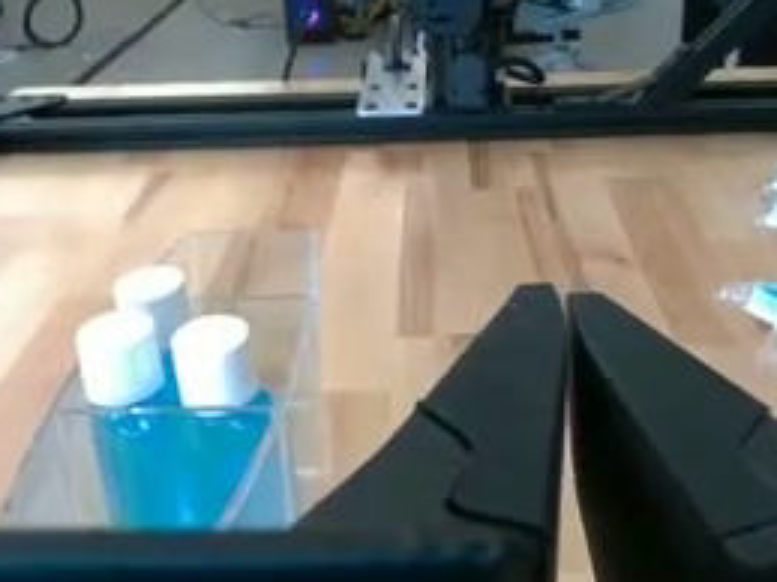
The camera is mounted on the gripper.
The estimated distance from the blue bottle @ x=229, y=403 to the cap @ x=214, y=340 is 2cm.
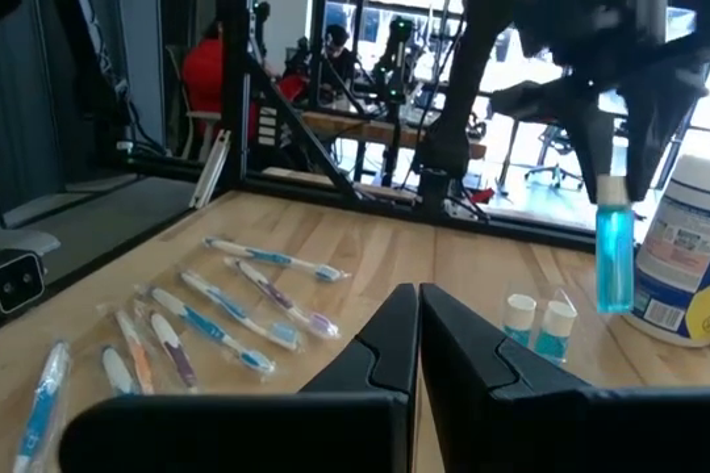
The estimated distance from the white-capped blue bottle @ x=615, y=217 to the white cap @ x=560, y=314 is 9cm.
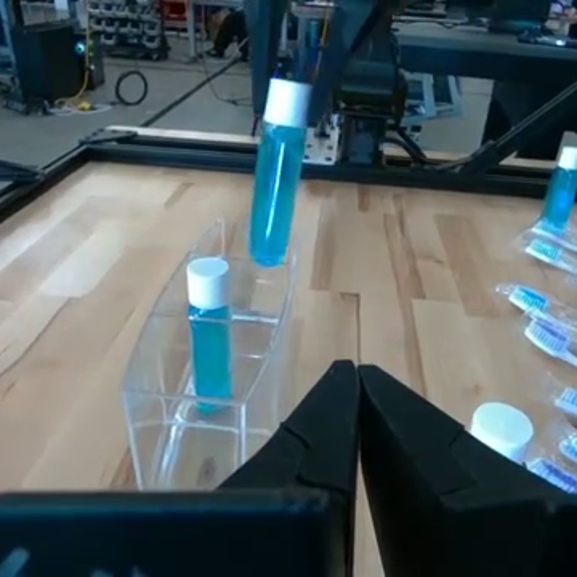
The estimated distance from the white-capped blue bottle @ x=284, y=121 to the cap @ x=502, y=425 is 16cm.
